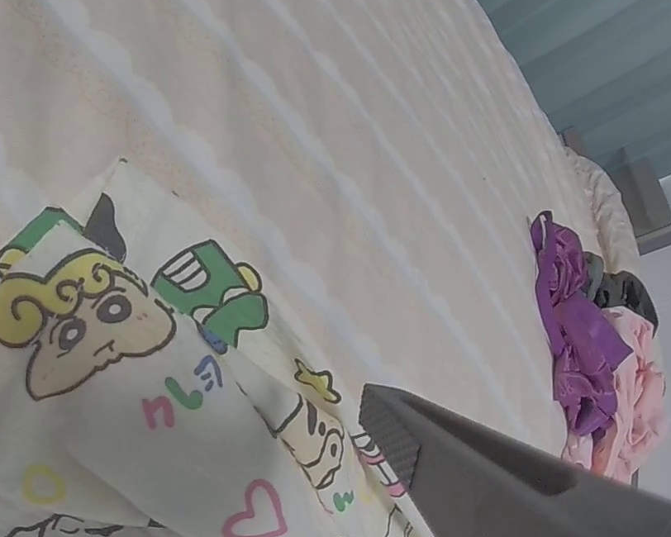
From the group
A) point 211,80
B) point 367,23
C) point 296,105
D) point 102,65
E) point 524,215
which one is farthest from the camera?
point 524,215

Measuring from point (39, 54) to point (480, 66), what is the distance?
0.73 m

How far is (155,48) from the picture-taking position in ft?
0.57

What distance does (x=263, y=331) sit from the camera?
6.67 inches

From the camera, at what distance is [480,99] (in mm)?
616

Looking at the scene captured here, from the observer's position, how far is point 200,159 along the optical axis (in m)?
0.18

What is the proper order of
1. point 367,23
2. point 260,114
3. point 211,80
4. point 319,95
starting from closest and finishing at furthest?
point 211,80, point 260,114, point 319,95, point 367,23

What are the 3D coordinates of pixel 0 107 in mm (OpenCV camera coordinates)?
(-112, -54, 109)

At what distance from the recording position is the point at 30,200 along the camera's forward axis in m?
0.11

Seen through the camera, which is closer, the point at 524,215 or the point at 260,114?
the point at 260,114

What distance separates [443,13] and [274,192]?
2.018 feet

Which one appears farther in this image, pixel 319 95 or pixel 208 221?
pixel 319 95

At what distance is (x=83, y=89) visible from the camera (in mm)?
138

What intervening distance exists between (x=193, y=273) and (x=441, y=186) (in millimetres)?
285

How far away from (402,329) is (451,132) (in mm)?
267

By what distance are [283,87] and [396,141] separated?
0.12 m

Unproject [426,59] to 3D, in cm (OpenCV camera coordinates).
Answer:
(11.8, -23.1, 48.2)

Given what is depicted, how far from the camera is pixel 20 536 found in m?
0.09

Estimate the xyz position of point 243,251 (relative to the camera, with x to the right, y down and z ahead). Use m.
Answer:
(-0.039, -0.007, 0.185)

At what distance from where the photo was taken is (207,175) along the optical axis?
17.8cm

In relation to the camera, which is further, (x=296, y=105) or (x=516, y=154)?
(x=516, y=154)

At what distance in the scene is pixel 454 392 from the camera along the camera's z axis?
31.1cm

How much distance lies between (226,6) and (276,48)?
0.137 ft
